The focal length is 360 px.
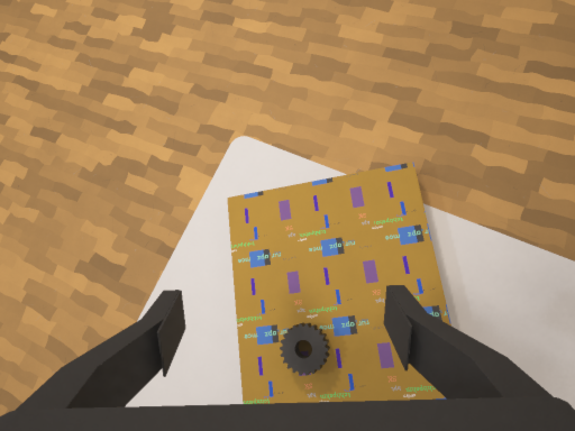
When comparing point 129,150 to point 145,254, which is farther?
point 129,150

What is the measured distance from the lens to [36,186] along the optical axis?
42.0 cm

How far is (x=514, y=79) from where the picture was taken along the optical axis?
1.070ft

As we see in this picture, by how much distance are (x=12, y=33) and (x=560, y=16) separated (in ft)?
2.148

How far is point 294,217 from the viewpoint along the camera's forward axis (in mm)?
317

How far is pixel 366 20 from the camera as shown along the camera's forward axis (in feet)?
1.231

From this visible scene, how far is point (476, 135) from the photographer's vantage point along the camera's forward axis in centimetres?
32.2

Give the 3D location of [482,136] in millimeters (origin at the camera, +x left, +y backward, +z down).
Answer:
(-174, -320, -71)

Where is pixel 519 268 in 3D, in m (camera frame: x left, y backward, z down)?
(-0.186, -0.288, 0.043)

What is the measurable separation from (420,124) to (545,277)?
0.165 meters

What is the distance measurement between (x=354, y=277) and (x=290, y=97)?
0.199m

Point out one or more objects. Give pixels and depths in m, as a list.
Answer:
- gear (297, 356): 0.274 m
- book (331, 284): 0.296 m

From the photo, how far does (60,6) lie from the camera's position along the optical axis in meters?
0.487

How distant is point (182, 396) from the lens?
0.323 m

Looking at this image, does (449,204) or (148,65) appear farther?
(148,65)

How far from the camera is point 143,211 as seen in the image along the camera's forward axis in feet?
1.246

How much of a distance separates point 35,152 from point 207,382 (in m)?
0.343

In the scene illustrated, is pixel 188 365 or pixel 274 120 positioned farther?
pixel 274 120
